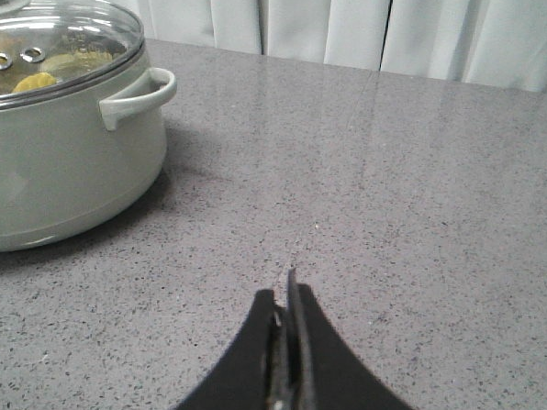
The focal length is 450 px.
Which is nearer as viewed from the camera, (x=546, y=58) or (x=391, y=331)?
(x=391, y=331)

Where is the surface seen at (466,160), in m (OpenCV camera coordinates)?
(0.218, -0.050, 0.510)

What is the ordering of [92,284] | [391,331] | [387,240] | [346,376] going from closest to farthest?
[346,376] < [391,331] < [92,284] < [387,240]

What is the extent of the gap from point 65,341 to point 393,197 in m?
0.313

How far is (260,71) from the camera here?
0.713 metres

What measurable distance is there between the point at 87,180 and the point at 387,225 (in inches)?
10.28

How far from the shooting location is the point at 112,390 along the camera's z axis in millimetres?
287

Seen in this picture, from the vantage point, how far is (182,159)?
502 millimetres

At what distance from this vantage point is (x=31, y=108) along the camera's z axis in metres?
0.304

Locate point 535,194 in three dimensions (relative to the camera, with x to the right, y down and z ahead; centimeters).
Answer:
(26.6, -1.0, 46.1)

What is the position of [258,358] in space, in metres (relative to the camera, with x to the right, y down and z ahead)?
(-0.003, 0.027, 0.081)

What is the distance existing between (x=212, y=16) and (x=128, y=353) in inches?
24.40

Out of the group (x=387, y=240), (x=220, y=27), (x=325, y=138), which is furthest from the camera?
(x=220, y=27)

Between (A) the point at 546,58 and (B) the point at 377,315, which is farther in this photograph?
(A) the point at 546,58

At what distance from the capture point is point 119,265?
0.371 meters

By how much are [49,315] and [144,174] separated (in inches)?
5.42

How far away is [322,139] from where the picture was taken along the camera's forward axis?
0.544 m

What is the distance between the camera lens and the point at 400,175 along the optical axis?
1.588ft

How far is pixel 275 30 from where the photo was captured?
0.747 meters

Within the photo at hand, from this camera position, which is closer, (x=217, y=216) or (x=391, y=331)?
(x=391, y=331)

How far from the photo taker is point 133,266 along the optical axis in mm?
371

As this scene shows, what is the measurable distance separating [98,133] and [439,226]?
304 millimetres

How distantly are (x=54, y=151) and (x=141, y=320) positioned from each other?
13.6 centimetres
